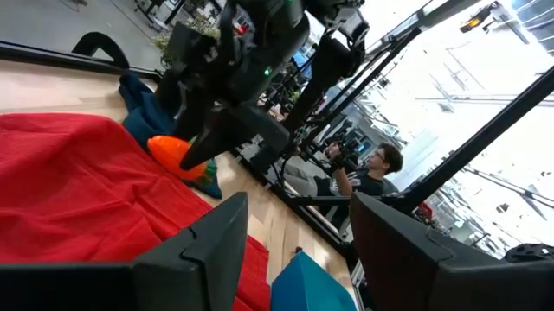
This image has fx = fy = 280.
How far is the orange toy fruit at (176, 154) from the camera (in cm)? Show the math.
True span ~ 3.5 cm
Edges: (166, 167), (187, 142)
Apparent span = sqrt((187 - 166)**2 + (167 - 142)**2) = 33 px
Distance from the camera = focal length * true span / apparent span = 280 * 3.5 / 33 = 29.7 cm
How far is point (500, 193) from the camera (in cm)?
356.3
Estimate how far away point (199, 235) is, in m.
0.07
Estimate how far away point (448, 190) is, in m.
3.88
